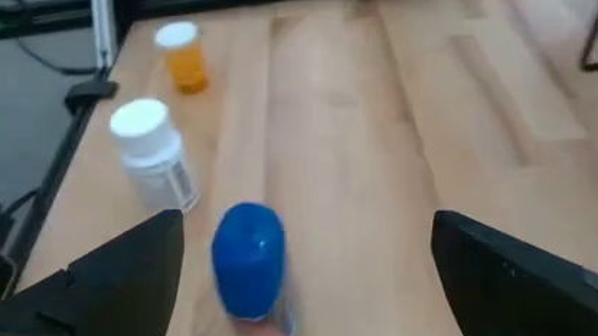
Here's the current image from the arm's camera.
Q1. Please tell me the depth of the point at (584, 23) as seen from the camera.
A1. 514mm

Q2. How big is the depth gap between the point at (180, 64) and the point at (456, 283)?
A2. 373mm

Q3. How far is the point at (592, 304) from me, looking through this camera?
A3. 67mm

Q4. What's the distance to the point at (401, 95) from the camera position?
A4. 464mm

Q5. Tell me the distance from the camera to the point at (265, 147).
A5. 433mm

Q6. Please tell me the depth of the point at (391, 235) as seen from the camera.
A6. 355mm

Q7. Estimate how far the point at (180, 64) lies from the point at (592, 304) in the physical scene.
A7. 454mm

